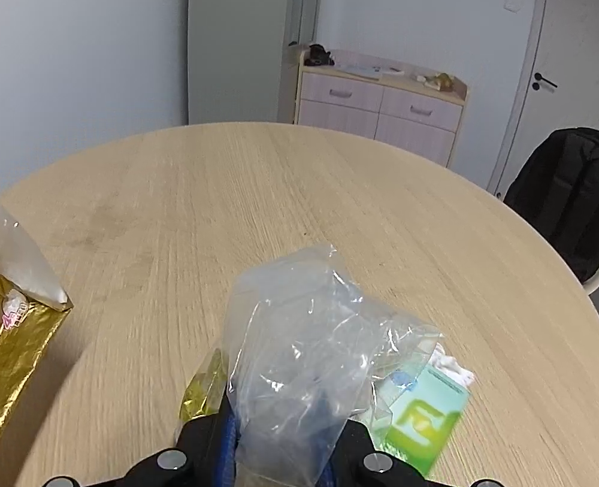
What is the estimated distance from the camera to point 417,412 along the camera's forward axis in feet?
0.573

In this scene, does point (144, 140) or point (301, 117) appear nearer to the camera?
point (144, 140)

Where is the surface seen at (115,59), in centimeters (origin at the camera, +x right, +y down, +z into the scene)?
(-56.7, -61.7, 97.9)

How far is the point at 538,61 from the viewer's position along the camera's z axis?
1.662 meters

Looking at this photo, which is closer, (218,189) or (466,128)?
(218,189)

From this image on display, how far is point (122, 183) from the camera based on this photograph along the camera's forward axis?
18.11 inches

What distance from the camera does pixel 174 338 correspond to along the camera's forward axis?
25.8 centimetres

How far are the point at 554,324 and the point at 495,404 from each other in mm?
149

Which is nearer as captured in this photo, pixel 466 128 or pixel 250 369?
pixel 250 369

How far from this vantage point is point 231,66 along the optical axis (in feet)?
4.239

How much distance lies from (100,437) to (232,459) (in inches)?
6.54

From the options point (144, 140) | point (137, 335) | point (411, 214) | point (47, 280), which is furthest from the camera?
point (144, 140)

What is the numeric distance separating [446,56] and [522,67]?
1.565 ft

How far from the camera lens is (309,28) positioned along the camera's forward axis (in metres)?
1.692

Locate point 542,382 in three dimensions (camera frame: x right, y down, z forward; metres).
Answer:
(0.213, 0.109, 0.251)

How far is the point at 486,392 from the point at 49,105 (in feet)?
3.525

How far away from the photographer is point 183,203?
1.381 feet

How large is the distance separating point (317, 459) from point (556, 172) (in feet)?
3.446

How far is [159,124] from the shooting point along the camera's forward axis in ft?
4.438

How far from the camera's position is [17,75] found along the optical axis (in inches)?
24.55

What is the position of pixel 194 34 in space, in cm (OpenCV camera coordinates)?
(-38.6, -83.1, 123.5)

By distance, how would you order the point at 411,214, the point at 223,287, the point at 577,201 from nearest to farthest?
the point at 223,287, the point at 411,214, the point at 577,201

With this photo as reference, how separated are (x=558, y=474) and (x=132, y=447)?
30.0 cm
